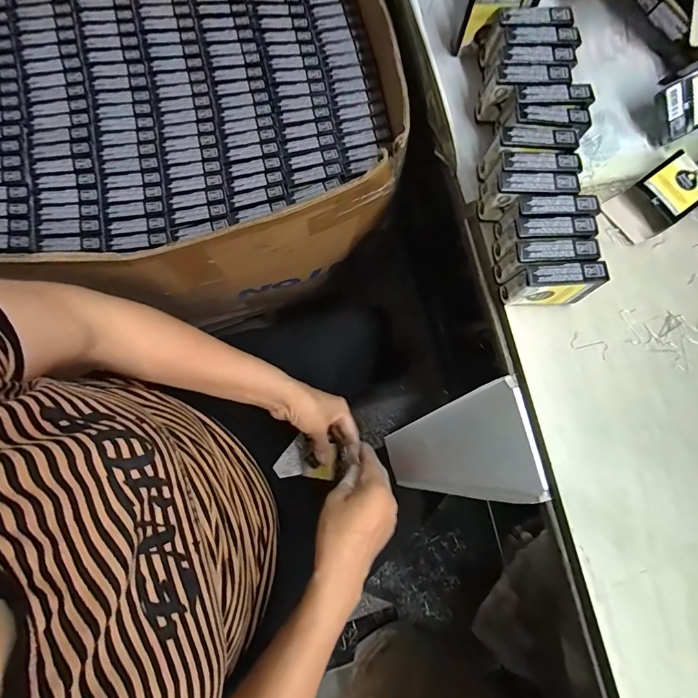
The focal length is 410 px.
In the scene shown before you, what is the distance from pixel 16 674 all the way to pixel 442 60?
0.577 meters

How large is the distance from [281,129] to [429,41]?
7.69 inches

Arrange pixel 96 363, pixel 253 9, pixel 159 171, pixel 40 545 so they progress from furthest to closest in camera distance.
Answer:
pixel 253 9, pixel 159 171, pixel 96 363, pixel 40 545

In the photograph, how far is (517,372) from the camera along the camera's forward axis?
39.4cm

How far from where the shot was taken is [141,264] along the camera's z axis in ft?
1.429

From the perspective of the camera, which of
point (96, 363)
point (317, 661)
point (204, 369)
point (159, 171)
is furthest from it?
point (159, 171)

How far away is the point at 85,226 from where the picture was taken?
0.468 m

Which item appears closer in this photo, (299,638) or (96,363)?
(299,638)

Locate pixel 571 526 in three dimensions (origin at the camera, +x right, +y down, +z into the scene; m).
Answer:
(0.198, 0.158, 0.365)

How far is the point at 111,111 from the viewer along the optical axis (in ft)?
1.646

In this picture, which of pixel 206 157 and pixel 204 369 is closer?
pixel 204 369

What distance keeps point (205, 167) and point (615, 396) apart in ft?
1.679

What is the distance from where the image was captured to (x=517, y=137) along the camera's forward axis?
36.9 centimetres

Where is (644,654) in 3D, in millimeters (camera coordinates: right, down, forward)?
(247, 255, 342)

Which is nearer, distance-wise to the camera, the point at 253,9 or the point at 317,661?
the point at 317,661

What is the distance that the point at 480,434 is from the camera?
1.370ft

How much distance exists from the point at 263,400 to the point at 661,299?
0.425m

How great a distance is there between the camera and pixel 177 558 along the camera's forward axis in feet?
0.885

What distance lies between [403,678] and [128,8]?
1203 mm

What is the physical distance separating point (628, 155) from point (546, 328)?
8.58 inches

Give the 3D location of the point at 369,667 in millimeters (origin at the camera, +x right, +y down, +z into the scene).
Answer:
(48, 726, 934)

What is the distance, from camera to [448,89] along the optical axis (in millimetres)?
432

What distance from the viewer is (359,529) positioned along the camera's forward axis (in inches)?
14.49
